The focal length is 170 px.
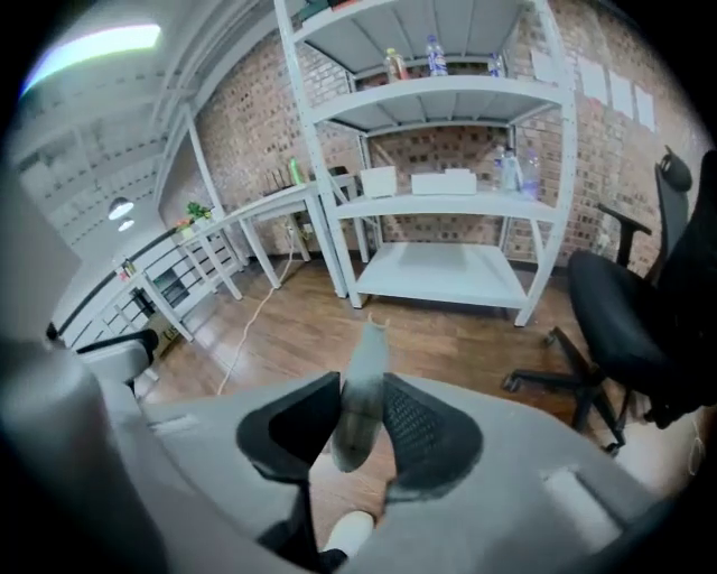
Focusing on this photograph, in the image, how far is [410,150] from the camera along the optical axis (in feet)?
2.959

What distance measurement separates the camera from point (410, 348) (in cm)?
79.8

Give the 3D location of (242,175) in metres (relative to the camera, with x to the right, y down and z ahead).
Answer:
(-1.348, -1.320, 1.471)

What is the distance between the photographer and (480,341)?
727mm

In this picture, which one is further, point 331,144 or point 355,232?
point 355,232

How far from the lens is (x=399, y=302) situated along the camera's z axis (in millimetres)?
1069

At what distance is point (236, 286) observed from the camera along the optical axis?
70.87 inches

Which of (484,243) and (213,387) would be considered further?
(484,243)

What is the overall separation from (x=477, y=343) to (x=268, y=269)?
5.375 ft

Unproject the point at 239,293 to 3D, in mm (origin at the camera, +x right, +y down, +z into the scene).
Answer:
(-1236, 13, 1504)

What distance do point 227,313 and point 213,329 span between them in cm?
20.6

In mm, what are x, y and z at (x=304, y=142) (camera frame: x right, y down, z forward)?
(-466, -1211, 1082)

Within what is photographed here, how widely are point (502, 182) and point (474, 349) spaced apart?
78.5 centimetres

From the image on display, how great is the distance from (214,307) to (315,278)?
4.041 ft

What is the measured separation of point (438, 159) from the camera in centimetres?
87.6

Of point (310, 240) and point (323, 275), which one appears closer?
point (323, 275)

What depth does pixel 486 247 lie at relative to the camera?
1040 mm

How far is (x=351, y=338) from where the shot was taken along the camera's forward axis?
920 mm

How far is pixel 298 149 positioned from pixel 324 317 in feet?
4.562

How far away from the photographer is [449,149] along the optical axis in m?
0.808

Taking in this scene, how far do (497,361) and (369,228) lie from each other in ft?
4.199

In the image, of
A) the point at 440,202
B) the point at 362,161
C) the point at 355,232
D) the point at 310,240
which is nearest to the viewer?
the point at 440,202

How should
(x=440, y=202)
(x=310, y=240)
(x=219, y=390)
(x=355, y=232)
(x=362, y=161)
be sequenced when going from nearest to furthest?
(x=440, y=202), (x=219, y=390), (x=362, y=161), (x=355, y=232), (x=310, y=240)
